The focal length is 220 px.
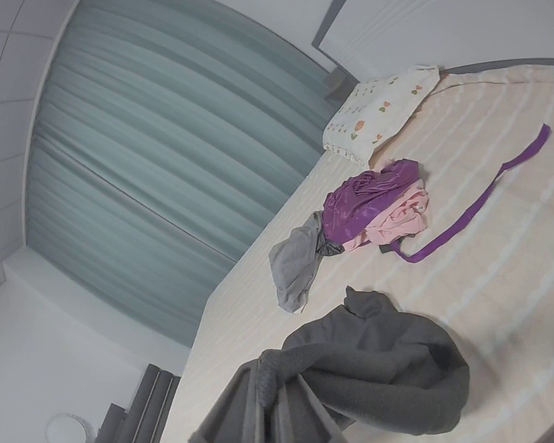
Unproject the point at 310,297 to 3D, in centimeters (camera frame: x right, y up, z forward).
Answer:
(9.4, -20.8, 57.7)

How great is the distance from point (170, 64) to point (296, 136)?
1.074 meters

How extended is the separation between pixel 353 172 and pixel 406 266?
0.509 meters

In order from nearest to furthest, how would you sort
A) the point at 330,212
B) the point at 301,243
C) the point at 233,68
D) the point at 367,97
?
the point at 330,212
the point at 301,243
the point at 367,97
the point at 233,68

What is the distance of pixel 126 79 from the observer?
1324mm

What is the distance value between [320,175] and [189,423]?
131.3 centimetres

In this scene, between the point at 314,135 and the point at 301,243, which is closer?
the point at 301,243

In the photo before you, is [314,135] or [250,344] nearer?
[250,344]

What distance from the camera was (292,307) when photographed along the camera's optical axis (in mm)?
566

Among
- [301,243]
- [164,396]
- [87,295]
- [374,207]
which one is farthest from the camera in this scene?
[87,295]

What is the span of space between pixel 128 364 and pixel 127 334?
42.2 cm

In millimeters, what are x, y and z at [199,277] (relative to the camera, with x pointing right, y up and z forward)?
(-774, -547, 2044)

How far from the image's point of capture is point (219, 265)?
6.512 feet

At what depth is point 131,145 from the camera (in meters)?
1.532

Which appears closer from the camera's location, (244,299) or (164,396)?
(244,299)

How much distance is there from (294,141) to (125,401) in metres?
3.309

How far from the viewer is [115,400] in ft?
5.301

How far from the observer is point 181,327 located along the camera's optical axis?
7.749ft

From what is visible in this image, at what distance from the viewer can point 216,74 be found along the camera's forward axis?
1.384m

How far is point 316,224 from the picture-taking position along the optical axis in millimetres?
666

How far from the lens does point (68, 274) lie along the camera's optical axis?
2.034 metres

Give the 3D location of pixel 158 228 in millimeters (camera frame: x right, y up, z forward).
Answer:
(-1082, -47, 1829)

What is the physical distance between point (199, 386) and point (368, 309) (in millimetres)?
898
